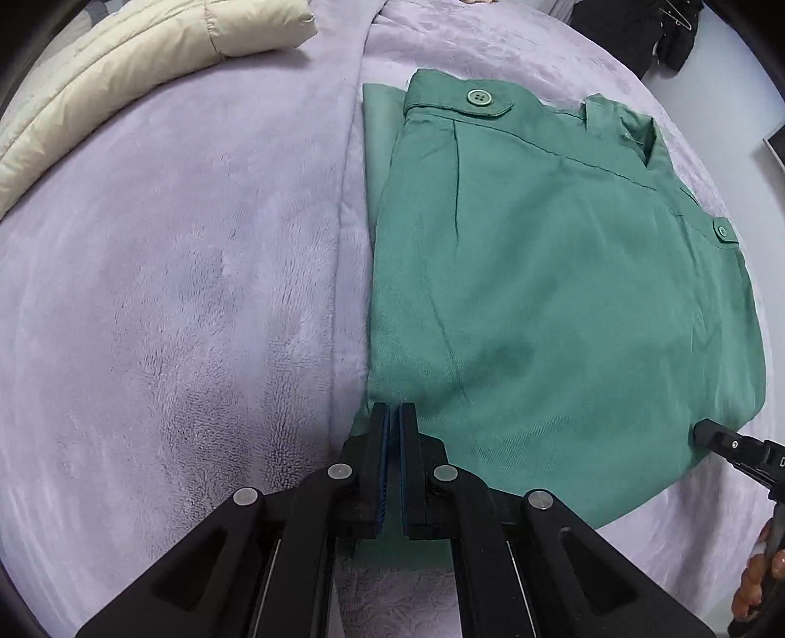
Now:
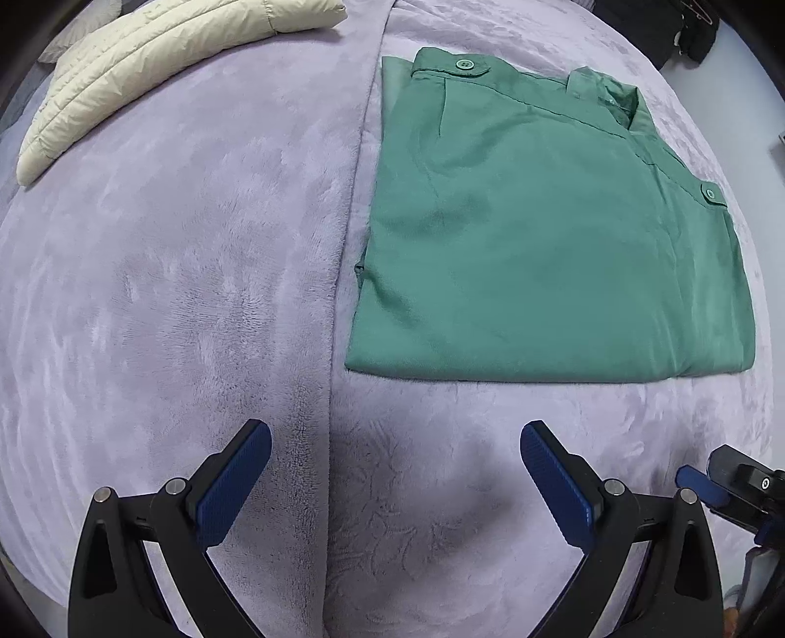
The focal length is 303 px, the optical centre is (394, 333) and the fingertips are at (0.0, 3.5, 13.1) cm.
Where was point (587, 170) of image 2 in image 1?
[634, 250]
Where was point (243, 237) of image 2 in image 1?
[182, 415]
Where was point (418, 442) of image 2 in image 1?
[443, 619]
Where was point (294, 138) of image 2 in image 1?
[241, 227]
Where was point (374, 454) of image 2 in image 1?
[394, 633]
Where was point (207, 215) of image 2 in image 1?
[127, 377]
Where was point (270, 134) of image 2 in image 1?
[204, 223]
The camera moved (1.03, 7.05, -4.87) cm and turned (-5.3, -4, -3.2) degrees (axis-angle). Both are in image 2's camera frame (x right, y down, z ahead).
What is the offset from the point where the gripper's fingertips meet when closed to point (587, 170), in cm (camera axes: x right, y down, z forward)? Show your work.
Match in image 1: (634, 250)
Lens distortion: significant, but it mostly cancels in the depth
With the camera's turn undone = (634, 250) rotated by (5.3, 4, 3.2) degrees = (684, 228)
Disparity in x = 684 - 587 = 97 px
Pixels from centre = 684 - 394 = 290 px
Depth = (focal length × move right - pixels from centre × move ahead) / disparity = (303 × 1.03 - 290 × (-4.87)) / 97 = (312.09 - (-1412.3)) / 97 = 1724.39 / 97 = 17.8 cm
Right of the camera ≈ 15.4 cm
Down from the camera ≈ -13.1 cm
Offset = (right, down, depth) - fingertips = (15.4, -13.1, 17.8) - (0.0, 3.5, 13.1) = (15.4, -16.6, 4.7) cm
Between the fingers? no
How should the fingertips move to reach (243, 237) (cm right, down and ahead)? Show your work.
Match in image 1: (182, 415)
Lens distortion: too large to triangulate
Depth by eye ≈ 14.5 cm
Right of the camera ≈ -8.3 cm
Down from the camera ≈ -5.3 cm
Offset = (right, down, depth) - fingertips = (-8.3, -5.3, 14.5) - (0.0, 3.5, 13.1) = (-8.3, -8.8, 1.4) cm
Between the fingers? no
